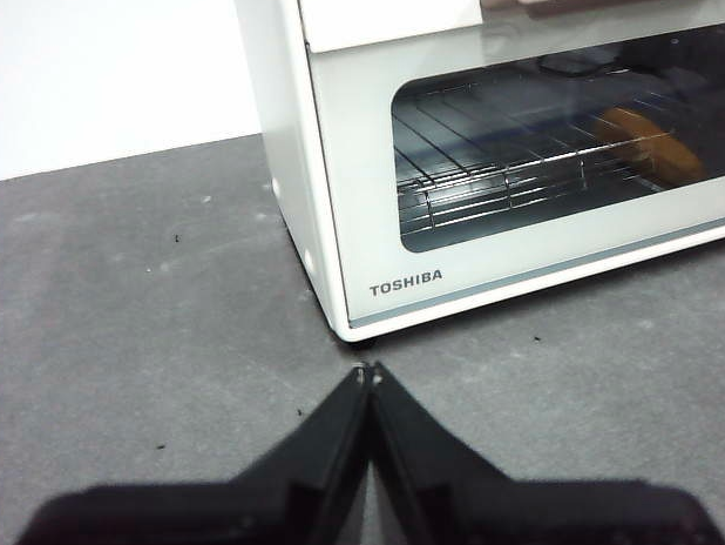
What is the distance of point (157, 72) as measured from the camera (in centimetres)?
66.1

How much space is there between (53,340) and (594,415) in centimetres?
34.3

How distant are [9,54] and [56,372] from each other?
465 millimetres

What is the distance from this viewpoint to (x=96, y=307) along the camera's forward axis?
1.308ft

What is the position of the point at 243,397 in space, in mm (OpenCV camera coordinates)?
(-67, 70, 301)

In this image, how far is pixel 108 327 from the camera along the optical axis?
374 millimetres

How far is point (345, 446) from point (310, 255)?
9.05 inches

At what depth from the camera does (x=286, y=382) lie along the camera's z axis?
12.10 inches

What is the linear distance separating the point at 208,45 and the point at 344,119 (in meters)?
0.510

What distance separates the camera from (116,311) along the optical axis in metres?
0.389

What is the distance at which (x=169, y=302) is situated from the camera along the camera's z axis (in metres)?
0.392

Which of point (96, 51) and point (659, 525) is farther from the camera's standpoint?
point (96, 51)

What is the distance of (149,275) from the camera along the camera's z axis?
1.410 ft

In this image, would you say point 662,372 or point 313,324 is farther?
point 313,324

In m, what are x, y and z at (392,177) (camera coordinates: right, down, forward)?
(0.014, -0.045, 0.253)

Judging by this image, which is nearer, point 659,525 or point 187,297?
point 659,525

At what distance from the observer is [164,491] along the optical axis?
0.186 ft
